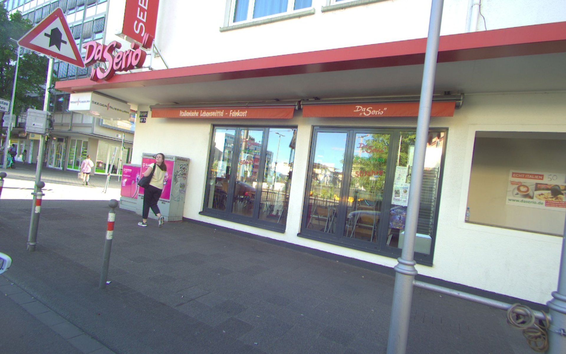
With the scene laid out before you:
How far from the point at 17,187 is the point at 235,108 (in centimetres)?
1054

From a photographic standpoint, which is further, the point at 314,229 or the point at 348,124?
the point at 314,229

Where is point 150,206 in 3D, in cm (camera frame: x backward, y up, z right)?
(-698, -50, -321)

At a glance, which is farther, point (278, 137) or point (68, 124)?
point (68, 124)

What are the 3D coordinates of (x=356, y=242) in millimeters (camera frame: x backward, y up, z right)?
(-5837, -1116, 1450)

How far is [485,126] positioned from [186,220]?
283 inches

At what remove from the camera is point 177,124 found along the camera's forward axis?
338 inches

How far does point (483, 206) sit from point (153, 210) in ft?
24.8

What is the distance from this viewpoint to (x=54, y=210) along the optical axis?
25.1 ft

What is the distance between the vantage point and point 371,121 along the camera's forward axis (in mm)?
5813

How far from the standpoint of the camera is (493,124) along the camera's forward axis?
483cm

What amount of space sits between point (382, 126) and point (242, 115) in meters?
3.20

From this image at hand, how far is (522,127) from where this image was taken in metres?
4.64

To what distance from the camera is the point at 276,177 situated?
18166 millimetres

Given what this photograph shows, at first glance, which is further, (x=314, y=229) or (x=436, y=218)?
(x=314, y=229)

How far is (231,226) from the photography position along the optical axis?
735 centimetres

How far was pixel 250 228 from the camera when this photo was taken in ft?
23.2

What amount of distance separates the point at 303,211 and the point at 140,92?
5467 millimetres

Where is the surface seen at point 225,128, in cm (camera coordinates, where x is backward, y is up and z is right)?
(-769, 144, -155)

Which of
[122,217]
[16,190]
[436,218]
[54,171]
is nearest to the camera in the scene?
[436,218]

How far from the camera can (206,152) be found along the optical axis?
7.94 meters

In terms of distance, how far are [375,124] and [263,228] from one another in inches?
129

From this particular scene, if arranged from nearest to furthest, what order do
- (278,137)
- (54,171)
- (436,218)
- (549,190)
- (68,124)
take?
(436,218) → (549,190) → (278,137) → (54,171) → (68,124)
